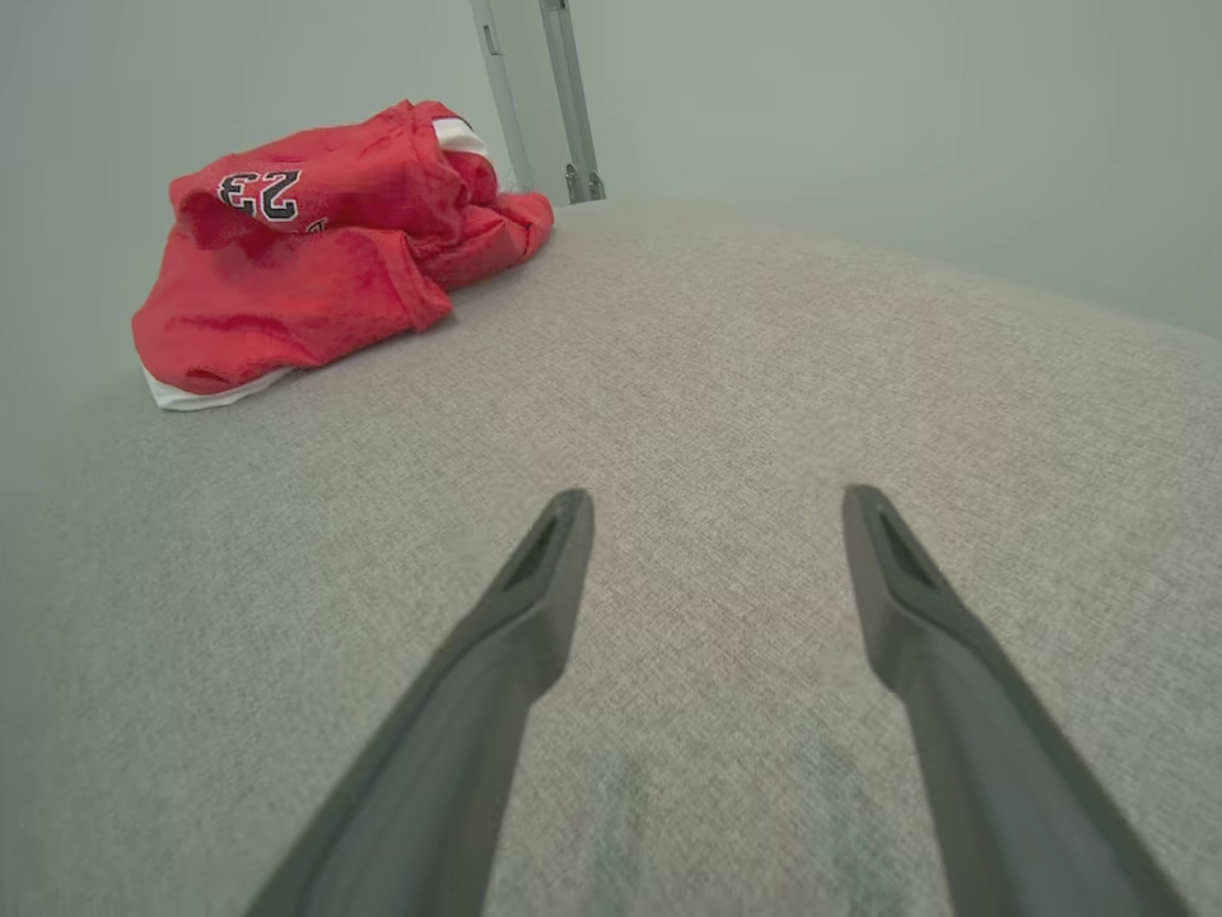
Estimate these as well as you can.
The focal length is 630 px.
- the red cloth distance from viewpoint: 31.8 cm
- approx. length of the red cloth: 20.7 cm
